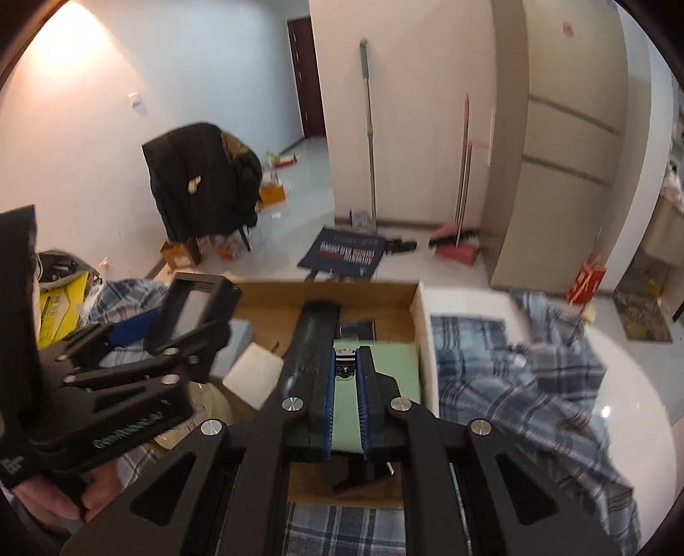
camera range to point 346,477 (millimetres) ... 135
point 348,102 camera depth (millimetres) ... 1152
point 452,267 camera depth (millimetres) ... 1349
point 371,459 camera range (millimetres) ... 66
